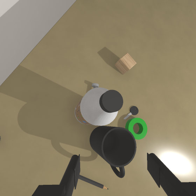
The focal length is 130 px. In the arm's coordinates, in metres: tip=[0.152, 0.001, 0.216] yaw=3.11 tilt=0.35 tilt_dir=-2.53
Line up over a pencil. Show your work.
Pencil: at (92, 182)
Spot straight below the gripper: (84, 139)
Offset right in the picture: about 0.017 m
Offset up in the picture: about -0.099 m
Picture right, in the arm's axes = (cos(yaw), sin(yaw)) = (cos(3.11), sin(3.11)) = (-1.000, 0.032)
Picture up, in the arm's axes = (-sin(yaw), cos(yaw)) = (-0.032, -1.000)
Move = offset right * picture right + offset up * picture up = 0.017 * (-1.000, 0.032) + (-0.099) * (-0.032, -1.000) = (-0.014, 0.100) m
Goal = tip + move = (0.152, 0.001) + (-0.014, 0.100) = (0.138, 0.101) m
Length of the move = sqrt((-0.014)^2 + 0.100^2) = 0.101 m
Already lined up (within 0.02 m)? 0.101 >= 0.02, so no
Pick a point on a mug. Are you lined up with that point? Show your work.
Mug: at (114, 146)
Spot straight below the gripper: (84, 139)
Offset right in the picture: about 0.076 m
Offset up in the picture: about -0.021 m
Picture right, in the arm's axes = (cos(yaw), sin(yaw)) = (cos(3.11), sin(3.11)) = (-1.000, 0.032)
Picture up, in the arm's axes = (-sin(yaw), cos(yaw)) = (-0.032, -1.000)
Move = offset right * picture right + offset up * picture up = 0.076 * (-1.000, 0.032) + (-0.021) * (-0.032, -1.000) = (-0.075, 0.023) m
Goal = tip + move = (0.152, 0.001) + (-0.075, 0.023) = (0.077, 0.024) m
Length of the move = sqrt((-0.075)^2 + 0.023^2) = 0.078 m
Lined up (within 0.02 m)? 0.078 >= 0.02, so no
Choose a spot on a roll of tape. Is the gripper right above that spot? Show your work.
Roll of tape: at (141, 127)
Spot straight below the gripper: (84, 139)
Offset right in the picture: about 0.163 m
Offset up in the picture: about 0.027 m
Picture right, in the arm's axes = (cos(yaw), sin(yaw)) = (cos(3.11), sin(3.11)) = (-1.000, 0.032)
Picture up, in the arm's axes = (-sin(yaw), cos(yaw)) = (-0.032, -1.000)
Move = offset right * picture right + offset up * picture up = 0.163 * (-1.000, 0.032) + 0.027 * (-0.032, -1.000) = (-0.164, -0.022) m
Goal = tip + move = (0.152, 0.001) + (-0.164, -0.022) = (-0.012, -0.021) m
Length of the move = sqrt((-0.164)^2 + (-0.022)^2) = 0.165 m
Lined up (within 0.02 m)? 0.165 >= 0.02, so no
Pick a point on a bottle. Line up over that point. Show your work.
Bottle: at (94, 109)
Spot straight below the gripper: (84, 139)
Offset right in the picture: about -0.011 m (measured parallel to the ground, though from here the point appears right of the landing spot)
Offset up in the picture: about 0.064 m
Picture right, in the arm's axes = (cos(yaw), sin(yaw)) = (cos(3.11), sin(3.11)) = (-1.000, 0.032)
Picture up, in the arm's axes = (-sin(yaw), cos(yaw)) = (-0.032, -1.000)
Move = offset right * picture right + offset up * picture up = -0.011 * (-1.000, 0.032) + 0.064 * (-0.032, -1.000) = (0.009, -0.064) m
Goal = tip + move = (0.152, 0.001) + (0.009, -0.064) = (0.161, -0.063) m
Length of the move = sqrt(0.009^2 + (-0.064)^2) = 0.065 m
Already lined up (within 0.02 m)? 0.065 >= 0.02, so no
